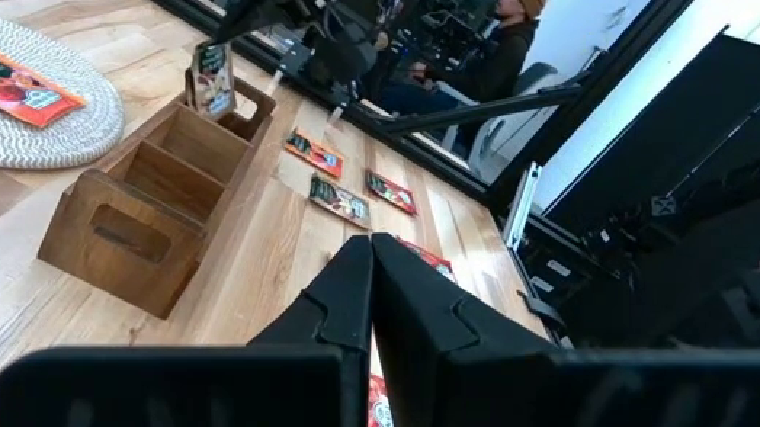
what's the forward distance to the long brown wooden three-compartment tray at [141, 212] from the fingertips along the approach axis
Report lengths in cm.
About 12.0 centimeters.

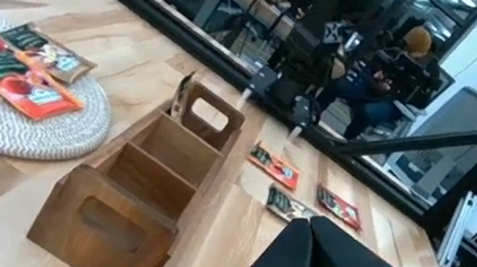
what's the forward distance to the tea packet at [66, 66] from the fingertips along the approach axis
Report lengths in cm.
About 32.0 centimeters.

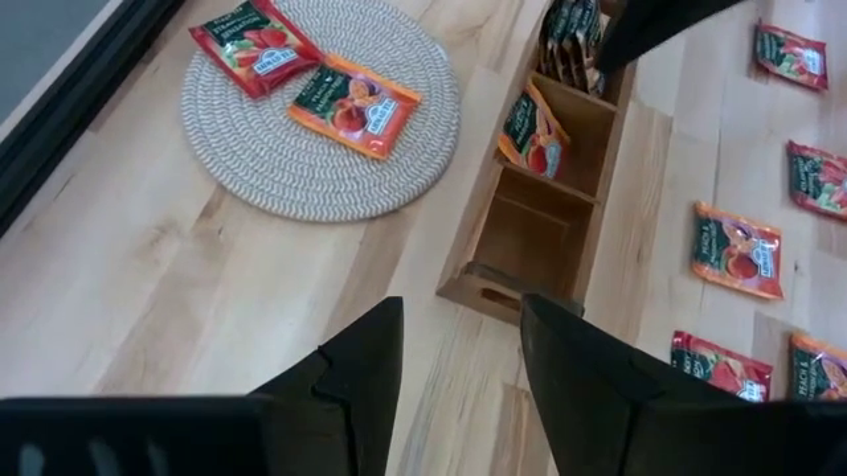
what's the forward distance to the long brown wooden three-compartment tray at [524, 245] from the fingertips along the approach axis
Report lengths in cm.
About 18.7 centimeters.

